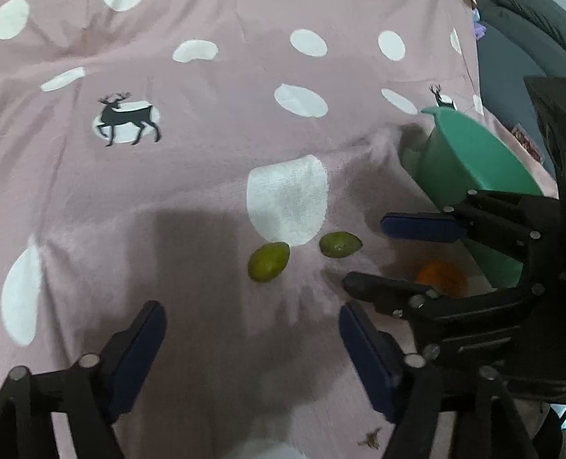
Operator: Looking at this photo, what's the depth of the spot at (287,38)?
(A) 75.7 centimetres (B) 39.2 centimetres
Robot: B
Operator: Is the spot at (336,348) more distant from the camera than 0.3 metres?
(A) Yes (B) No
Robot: B
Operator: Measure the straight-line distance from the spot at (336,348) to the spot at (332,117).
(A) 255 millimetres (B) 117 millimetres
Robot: A
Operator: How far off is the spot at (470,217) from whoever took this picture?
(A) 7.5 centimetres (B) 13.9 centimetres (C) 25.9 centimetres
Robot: B
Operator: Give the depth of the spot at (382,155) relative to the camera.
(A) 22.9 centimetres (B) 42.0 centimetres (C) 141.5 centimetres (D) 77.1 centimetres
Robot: A
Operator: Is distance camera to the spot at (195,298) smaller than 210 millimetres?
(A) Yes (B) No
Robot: A
